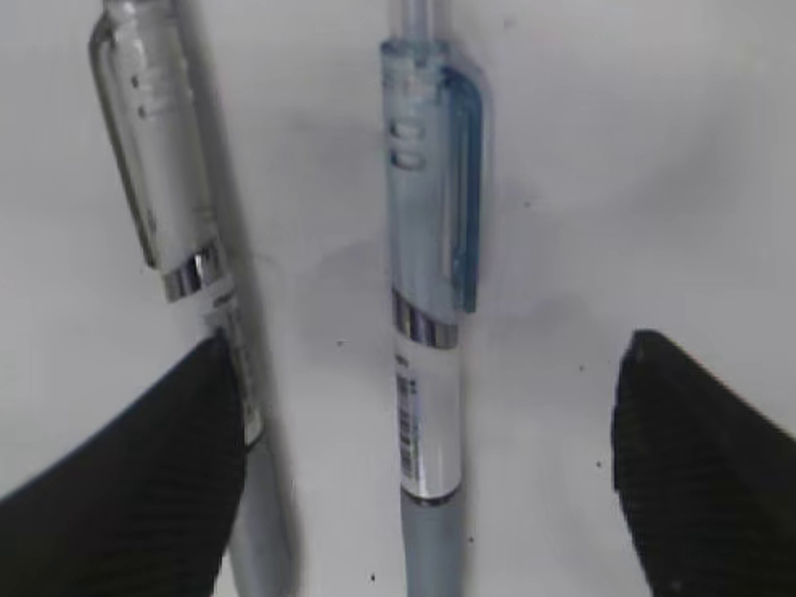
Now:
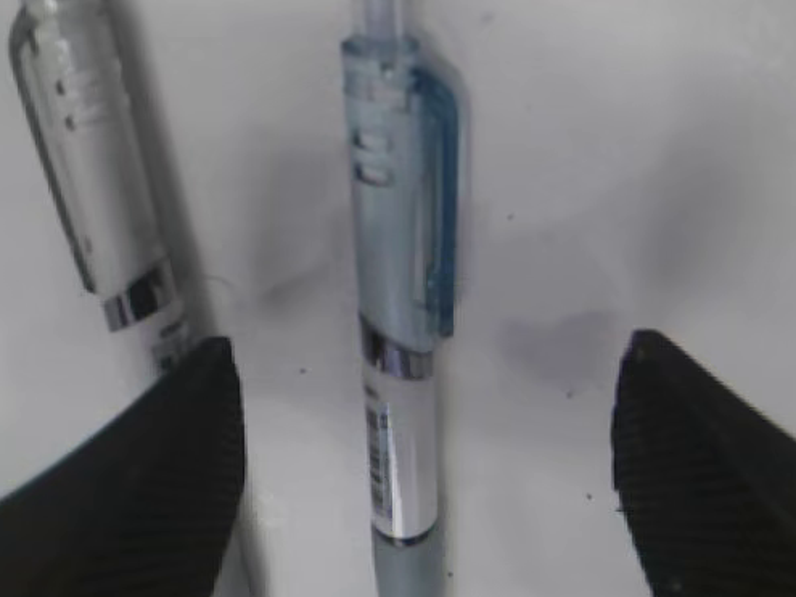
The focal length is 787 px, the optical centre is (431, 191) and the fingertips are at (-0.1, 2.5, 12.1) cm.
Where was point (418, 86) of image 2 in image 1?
[448, 82]
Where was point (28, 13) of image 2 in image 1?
[109, 17]
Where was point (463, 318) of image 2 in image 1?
[485, 295]
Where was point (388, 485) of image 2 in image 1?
[415, 447]
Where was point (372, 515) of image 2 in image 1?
[400, 475]
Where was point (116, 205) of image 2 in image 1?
[179, 187]
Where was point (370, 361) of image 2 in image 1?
[401, 331]
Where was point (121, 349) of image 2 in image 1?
[178, 318]
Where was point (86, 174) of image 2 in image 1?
[153, 159]
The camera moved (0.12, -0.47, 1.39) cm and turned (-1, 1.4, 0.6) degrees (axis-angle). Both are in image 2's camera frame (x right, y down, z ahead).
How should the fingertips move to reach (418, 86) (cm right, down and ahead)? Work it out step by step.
Match in image 1: (448, 82)
Lens distortion: small
Without the rotation = (448, 82) rotated by (1, -1.4, -0.6) degrees = (428, 68)
Shift in y = 68 - 86 = -18 px
Pixels from centre = 68 - 191 = -123 px
Depth = (focal length × move down - pixels from centre × move ahead) / shift = (787 × (-0.47) - (-123) × 1.39) / (-18) = (-369.89 - (-170.97)) / (-18) = -198.92 / (-18) = 11.1 cm
Right of the camera = (x - centre x) × depth / focal length = (418 - 431) × 11.1 / 787 = -0.2 cm
Down from the camera = (y - centre y) × depth / focal length = (86 - 191) × 11.1 / 787 = -1.5 cm
Offset = (right, down, depth) - fingertips = (-0.2, -1.5, 11.1) - (-0.1, 2.5, 12.1) = (-0.1, -4.0, -1.0) cm
Would closing now pinch that exact spot? no
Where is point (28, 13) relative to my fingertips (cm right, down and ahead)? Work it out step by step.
Match in image 1: (109, 17)
Lens distortion: small
Without the rotation = (109, 17) rotated by (1, -1.4, -0.6) degrees = (83, 4)
Shift in x = 83 - 28 = 55 px
Pixels from centre = 83 - 431 = -348 px
Depth = (focal length × move right - pixels from centre × move ahead) / shift = (787 × 0.12 - (-348) × 1.39) / 55 = (94.44 - (-483.72)) / 55 = 578.16 / 55 = 10.5 cm
Right of the camera = (x - centre x) × depth / focal length = (28 - 431) × 10.5 / 787 = -5.4 cm
Down from the camera = (y - centre y) × depth / focal length = (13 - 191) × 10.5 / 787 = -2.4 cm
Offset = (right, down, depth) - fingertips = (-5.4, -2.4, 10.5) - (-0.1, 2.5, 12.1) = (-5.3, -4.9, -1.6) cm
Would closing now pinch that exact spot? no
